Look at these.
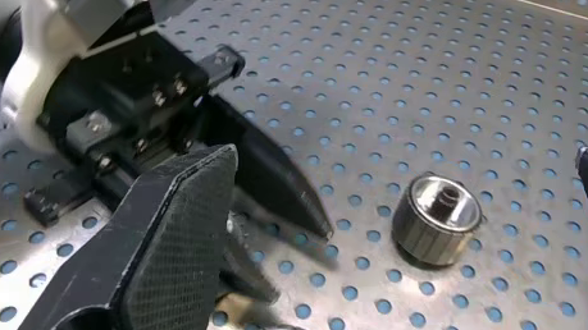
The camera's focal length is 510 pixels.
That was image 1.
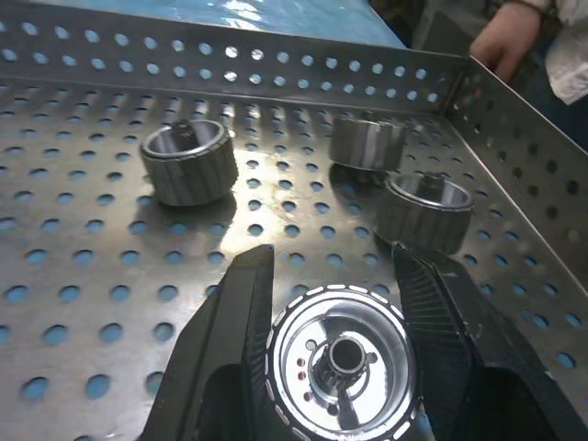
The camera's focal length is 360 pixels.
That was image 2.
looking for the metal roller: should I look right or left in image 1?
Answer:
right
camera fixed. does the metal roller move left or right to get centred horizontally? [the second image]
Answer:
right
